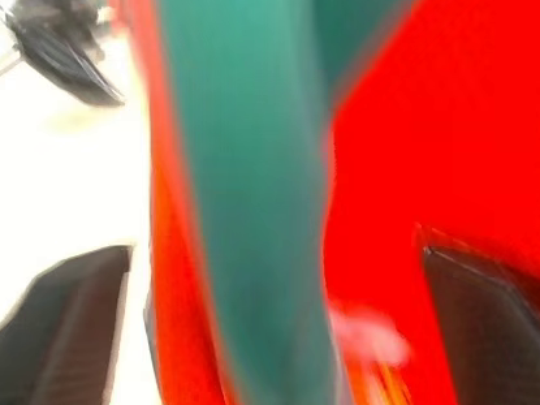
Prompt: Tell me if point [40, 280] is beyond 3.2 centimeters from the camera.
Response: Yes

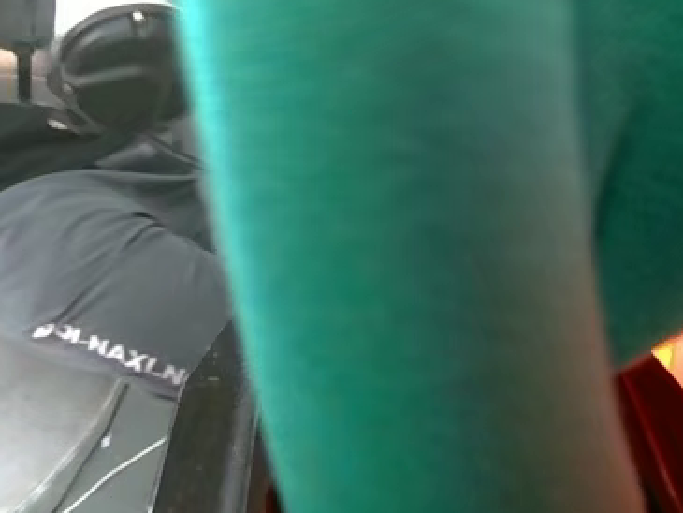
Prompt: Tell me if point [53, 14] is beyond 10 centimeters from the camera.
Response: Yes

